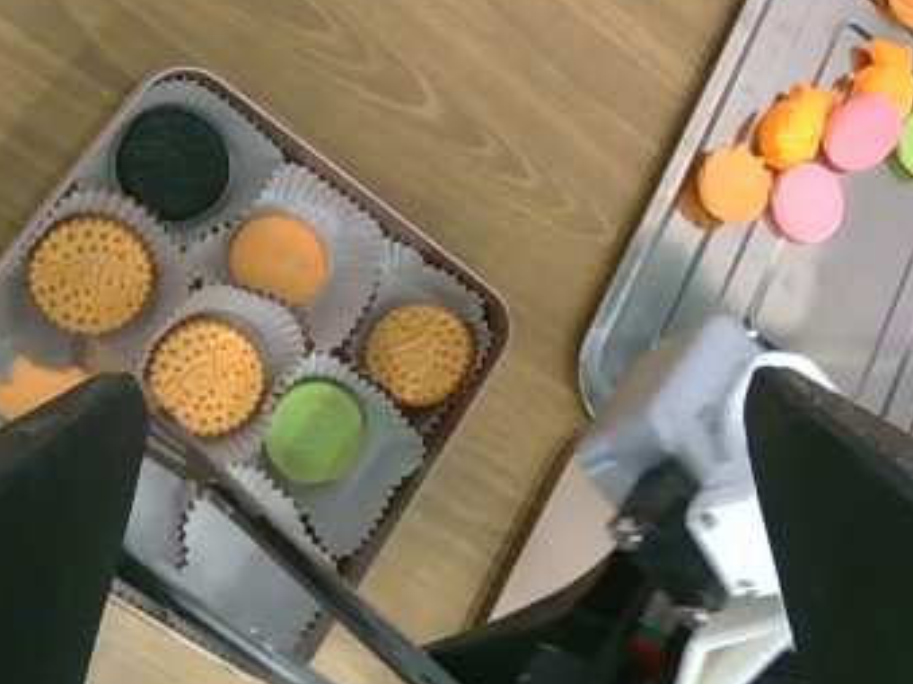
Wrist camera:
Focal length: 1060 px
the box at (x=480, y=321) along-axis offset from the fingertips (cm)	20
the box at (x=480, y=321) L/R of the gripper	right
